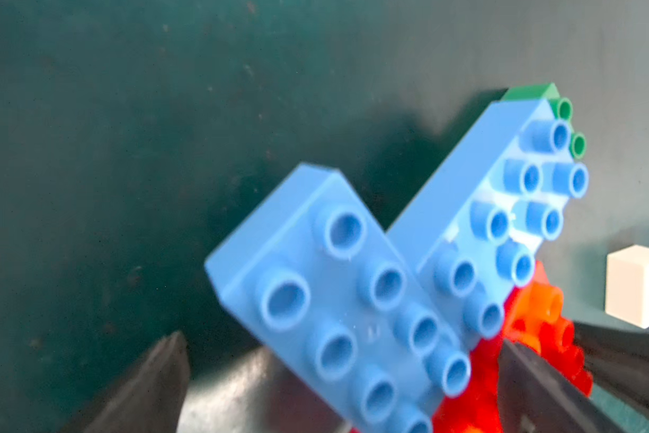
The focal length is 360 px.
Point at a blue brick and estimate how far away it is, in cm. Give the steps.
Position in the image: (310, 274)
Edge pixels: (296, 374), (406, 263)
Apparent span = √((406 − 296)² + (374 − 263)²) = 156 px
Physical span ≈ 3.2 cm
Depth = focal length × physical span ÷ apparent span = 360 × 3.2 ÷ 156 = 7.4 cm
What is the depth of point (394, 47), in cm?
12.1
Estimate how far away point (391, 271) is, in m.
0.08
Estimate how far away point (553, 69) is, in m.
0.16
